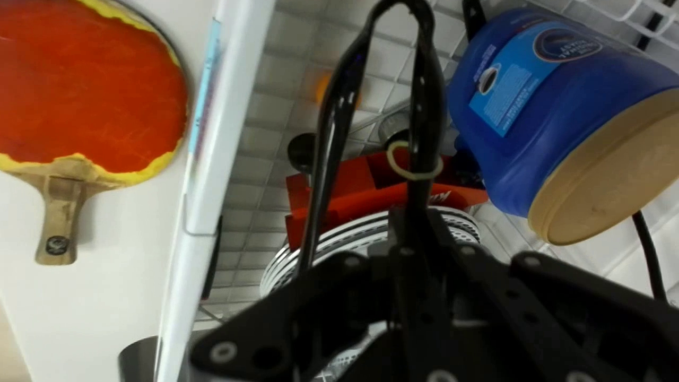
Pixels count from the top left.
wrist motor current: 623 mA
Taking 5 inches as the threshold, is the spot at 289,41 beyond it from the camera?
Answer:
yes
Which is further into the scene, the paddle @ 95,79 or the spot at 130,262?
Answer:
the spot at 130,262
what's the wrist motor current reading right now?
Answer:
623 mA
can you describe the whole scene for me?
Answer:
a robot's black gripper reaches over a white wire rack or basket holding a blue container with a tan lid, a red object and something round with black and white stripes. on the left, outside a white edge, a worn table tennis paddle with a wooden handle lies on a white surface. a black loop with a pale band around it sticks up from the gripper area.
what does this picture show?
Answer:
it's a close view from a robot's gripper over a white wire grid with assorted household items, next to a ping pong paddle on a white surface.
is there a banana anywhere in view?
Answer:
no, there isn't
Is the spot at 229,43 less than 10 inches away from where the picture was taken?
Answer:
yes
